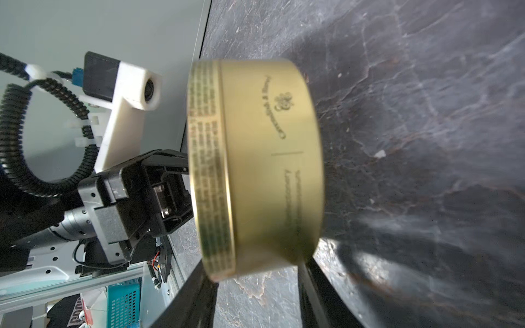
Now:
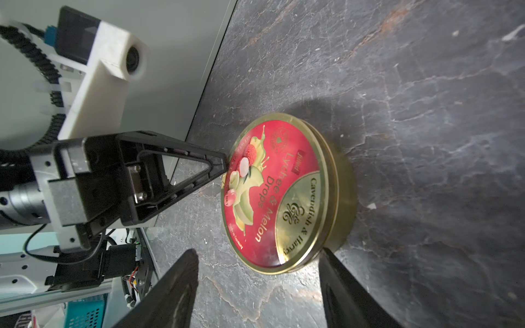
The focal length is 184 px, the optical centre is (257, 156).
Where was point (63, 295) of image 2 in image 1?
[101, 281]
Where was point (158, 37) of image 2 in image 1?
[140, 12]
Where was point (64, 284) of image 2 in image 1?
[93, 272]
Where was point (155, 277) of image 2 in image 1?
[174, 261]
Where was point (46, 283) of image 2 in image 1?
[76, 271]
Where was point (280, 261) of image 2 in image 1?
moved
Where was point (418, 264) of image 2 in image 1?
[445, 219]
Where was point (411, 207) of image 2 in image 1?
[434, 145]
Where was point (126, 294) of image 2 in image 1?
[153, 277]
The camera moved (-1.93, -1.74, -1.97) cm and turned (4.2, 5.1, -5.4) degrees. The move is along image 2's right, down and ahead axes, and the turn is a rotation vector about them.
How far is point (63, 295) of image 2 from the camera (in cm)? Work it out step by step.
In image 1: (101, 281)
Lens distortion: small, but non-square pixels can throw off triangulation
Depth ≈ 58.6 cm
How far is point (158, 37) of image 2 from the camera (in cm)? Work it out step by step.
In image 1: (140, 12)
Lens distortion: small, but non-square pixels can throw off triangulation
Depth ≈ 26.8 cm
